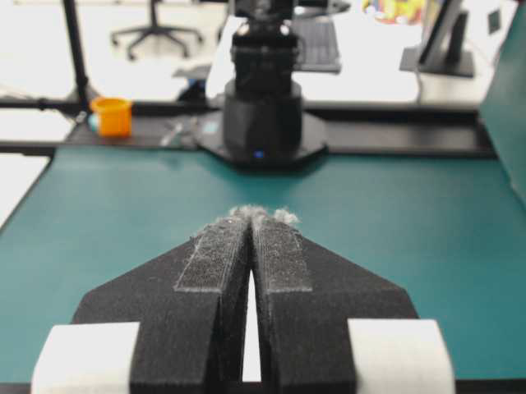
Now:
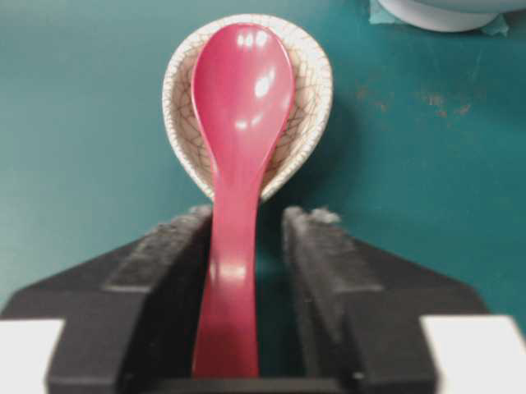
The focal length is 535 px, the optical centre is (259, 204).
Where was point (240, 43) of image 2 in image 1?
out of view
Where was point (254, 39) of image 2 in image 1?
out of view
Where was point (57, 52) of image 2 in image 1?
out of view
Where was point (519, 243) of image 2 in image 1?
out of view
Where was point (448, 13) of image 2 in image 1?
out of view
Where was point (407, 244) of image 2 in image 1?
out of view
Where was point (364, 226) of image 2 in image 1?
out of view
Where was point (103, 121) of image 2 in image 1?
out of view
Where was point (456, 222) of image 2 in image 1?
out of view
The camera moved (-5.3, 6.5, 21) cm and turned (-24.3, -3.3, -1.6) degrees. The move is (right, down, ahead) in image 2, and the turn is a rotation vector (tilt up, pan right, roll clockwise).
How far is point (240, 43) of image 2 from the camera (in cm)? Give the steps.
Match in image 1: out of view, so can't triangulate
Depth by eye ≈ 20.3 cm
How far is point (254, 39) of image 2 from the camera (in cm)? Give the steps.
Match in image 1: out of view, so can't triangulate
Depth by eye ≈ 20.3 cm
